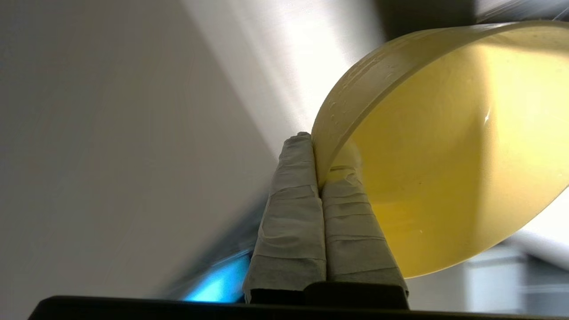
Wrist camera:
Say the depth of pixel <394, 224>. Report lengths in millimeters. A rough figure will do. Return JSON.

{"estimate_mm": 193}

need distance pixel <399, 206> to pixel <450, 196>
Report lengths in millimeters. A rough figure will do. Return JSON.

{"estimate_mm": 32}

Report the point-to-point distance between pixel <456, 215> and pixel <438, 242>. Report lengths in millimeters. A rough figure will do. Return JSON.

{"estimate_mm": 21}

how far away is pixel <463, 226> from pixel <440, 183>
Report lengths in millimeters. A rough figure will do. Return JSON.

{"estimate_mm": 30}

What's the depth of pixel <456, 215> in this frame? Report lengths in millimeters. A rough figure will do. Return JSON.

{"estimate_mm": 185}

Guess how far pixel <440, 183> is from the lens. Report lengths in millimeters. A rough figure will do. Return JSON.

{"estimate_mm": 191}

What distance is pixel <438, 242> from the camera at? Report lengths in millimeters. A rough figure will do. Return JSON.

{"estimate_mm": 185}

